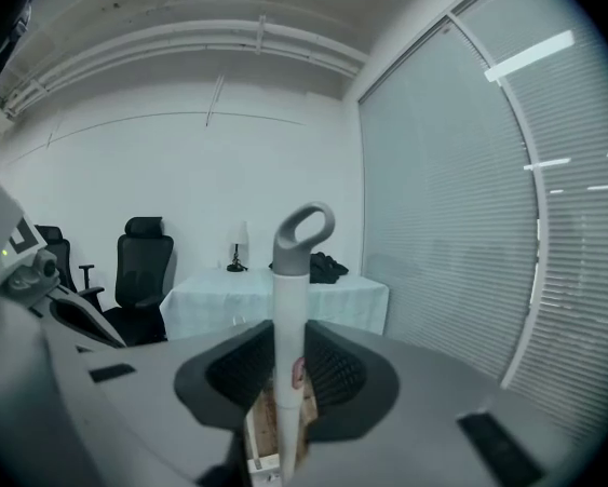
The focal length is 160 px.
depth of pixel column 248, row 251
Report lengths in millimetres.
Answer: about 1258mm
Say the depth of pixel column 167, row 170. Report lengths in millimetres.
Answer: about 1027mm
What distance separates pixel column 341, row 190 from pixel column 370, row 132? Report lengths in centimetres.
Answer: about 56.5cm
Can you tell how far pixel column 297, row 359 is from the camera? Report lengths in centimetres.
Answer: about 10.3cm
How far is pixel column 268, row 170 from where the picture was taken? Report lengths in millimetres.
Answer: about 1279mm
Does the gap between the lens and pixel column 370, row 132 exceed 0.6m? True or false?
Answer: true
